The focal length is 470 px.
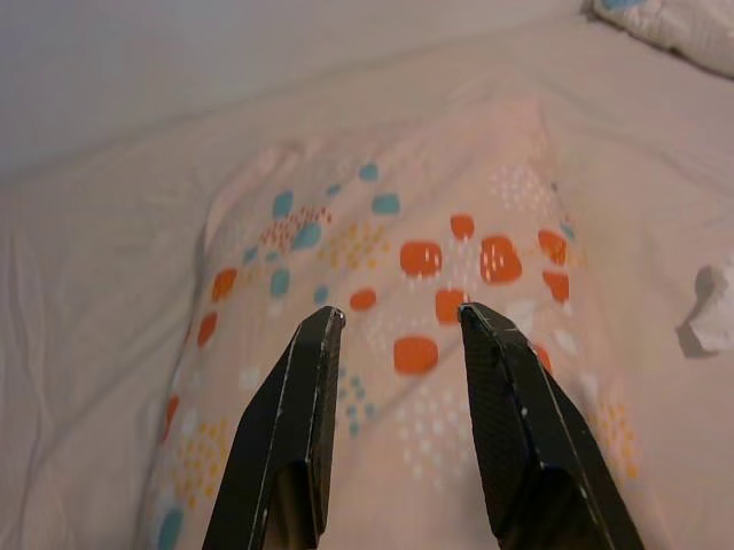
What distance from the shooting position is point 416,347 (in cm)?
31.4

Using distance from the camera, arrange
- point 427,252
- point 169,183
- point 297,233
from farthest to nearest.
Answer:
point 169,183 → point 297,233 → point 427,252

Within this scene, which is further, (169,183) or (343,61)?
(343,61)

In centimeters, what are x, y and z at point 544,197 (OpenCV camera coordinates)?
(15.2, -6.8, 41.2)

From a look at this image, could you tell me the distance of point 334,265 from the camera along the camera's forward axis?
1.203 ft

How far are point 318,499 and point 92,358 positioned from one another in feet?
1.848

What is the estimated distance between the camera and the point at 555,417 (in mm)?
73

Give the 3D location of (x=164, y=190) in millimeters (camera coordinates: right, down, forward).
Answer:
(-311, -127, 700)

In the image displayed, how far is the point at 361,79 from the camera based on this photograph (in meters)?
0.810

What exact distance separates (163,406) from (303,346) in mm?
467

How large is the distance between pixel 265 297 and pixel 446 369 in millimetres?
154

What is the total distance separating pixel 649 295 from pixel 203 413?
43.0 centimetres

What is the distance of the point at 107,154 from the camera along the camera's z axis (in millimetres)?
763

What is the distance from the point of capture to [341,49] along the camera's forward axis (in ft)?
2.633

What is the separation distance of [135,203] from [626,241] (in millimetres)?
656

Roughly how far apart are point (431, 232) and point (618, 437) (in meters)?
0.196

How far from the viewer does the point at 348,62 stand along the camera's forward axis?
0.823 meters

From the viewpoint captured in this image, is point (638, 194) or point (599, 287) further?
point (638, 194)

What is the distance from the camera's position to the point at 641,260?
496 millimetres

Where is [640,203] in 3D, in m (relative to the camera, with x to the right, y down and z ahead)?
(0.314, -0.084, 0.546)

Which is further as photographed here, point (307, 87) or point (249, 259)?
point (307, 87)

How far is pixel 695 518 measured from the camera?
1.182 feet

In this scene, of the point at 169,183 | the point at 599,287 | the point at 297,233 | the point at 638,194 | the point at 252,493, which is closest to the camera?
the point at 252,493
